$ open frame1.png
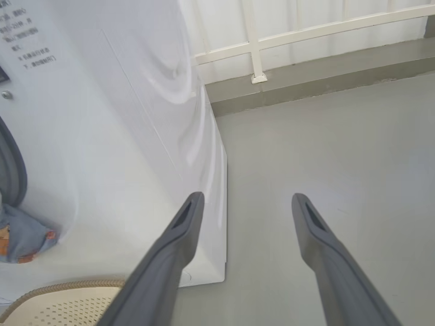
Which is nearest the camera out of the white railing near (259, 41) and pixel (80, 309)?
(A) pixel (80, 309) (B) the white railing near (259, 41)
A
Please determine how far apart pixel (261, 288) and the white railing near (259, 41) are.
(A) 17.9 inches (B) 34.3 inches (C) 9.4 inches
B
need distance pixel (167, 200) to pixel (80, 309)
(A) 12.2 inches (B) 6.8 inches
A
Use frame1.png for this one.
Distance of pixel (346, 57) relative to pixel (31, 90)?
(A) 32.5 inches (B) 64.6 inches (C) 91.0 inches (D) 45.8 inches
D
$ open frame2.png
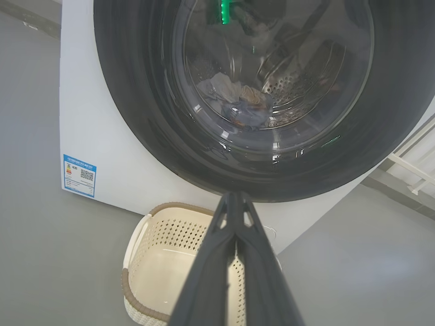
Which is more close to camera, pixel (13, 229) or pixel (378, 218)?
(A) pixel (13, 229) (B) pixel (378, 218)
A
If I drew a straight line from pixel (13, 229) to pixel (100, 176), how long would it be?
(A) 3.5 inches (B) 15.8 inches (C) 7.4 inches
C
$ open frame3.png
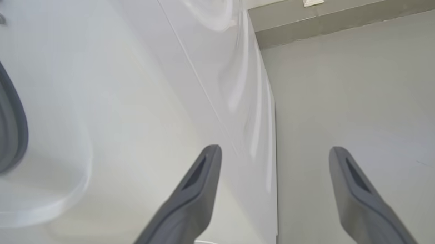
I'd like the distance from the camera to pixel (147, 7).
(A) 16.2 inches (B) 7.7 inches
B
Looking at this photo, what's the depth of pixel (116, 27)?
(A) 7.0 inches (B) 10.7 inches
A
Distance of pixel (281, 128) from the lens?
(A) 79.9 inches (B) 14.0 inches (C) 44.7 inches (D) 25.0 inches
D
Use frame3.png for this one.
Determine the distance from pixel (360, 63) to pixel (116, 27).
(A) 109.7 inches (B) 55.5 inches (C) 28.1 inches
C
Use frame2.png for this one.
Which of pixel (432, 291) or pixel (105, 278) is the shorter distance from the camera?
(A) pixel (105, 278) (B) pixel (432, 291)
A
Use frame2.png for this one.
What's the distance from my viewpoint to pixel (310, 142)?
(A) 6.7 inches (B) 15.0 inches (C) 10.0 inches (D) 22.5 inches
B
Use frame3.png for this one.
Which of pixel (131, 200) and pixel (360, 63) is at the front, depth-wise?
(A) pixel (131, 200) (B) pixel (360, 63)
A
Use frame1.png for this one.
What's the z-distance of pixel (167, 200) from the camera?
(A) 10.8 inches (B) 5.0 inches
A
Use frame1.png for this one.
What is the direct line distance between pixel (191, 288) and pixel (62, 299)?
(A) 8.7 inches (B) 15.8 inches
A
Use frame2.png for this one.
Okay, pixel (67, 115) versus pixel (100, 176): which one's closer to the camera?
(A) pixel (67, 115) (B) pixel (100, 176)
A
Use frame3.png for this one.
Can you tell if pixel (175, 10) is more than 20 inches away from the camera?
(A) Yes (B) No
B
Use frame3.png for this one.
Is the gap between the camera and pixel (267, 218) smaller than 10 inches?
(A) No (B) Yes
A
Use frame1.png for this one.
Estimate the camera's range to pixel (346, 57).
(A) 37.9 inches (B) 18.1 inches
A
